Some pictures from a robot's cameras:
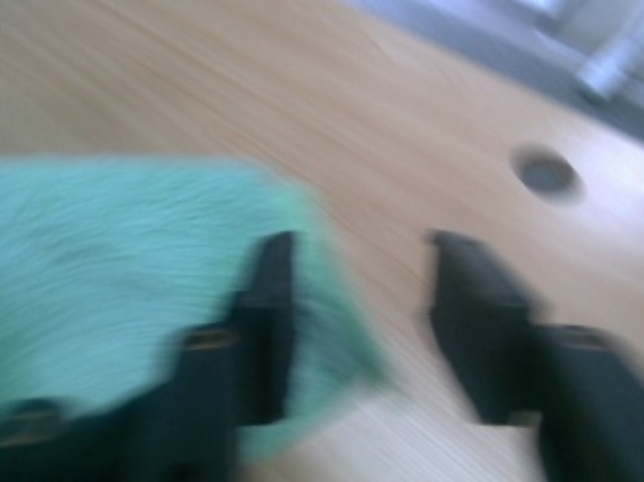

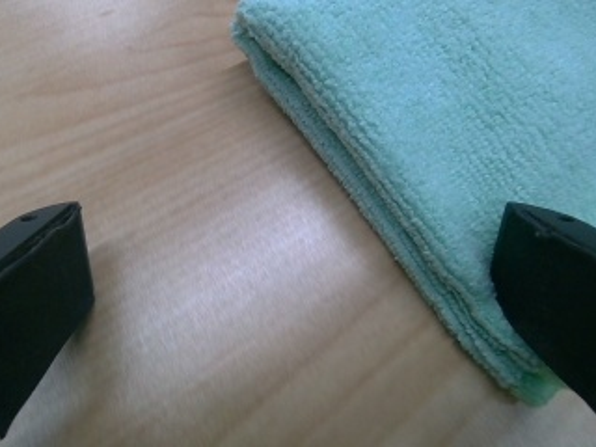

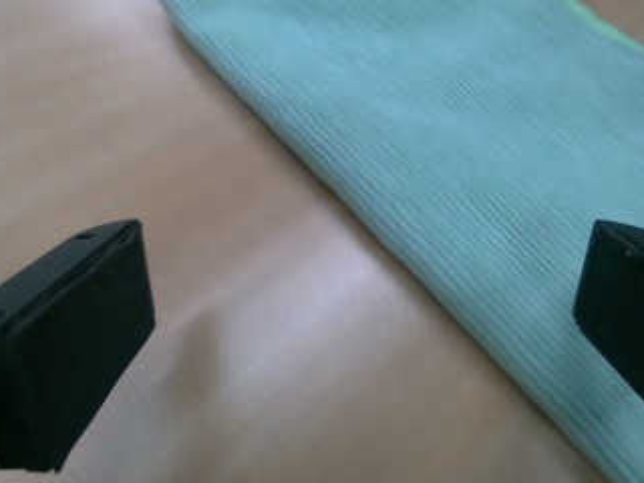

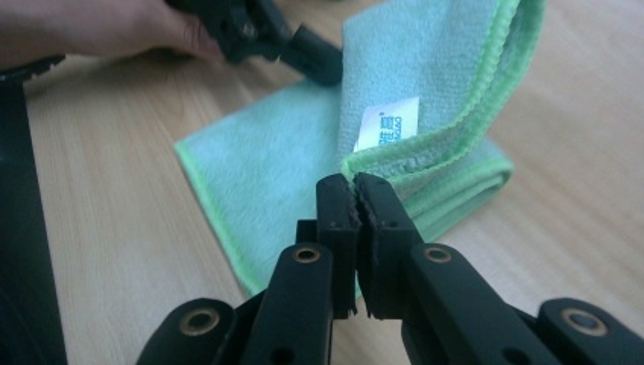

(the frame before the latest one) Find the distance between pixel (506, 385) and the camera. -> 10.9 centimeters
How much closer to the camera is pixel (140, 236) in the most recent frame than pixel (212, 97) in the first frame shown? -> 16.8 centimeters
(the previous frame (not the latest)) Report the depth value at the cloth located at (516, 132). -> 14.5 centimeters
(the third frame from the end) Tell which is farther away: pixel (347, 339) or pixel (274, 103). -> Pixel (274, 103)
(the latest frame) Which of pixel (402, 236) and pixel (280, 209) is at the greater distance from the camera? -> Pixel (280, 209)
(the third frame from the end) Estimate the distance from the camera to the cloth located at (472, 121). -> 9.7 centimeters
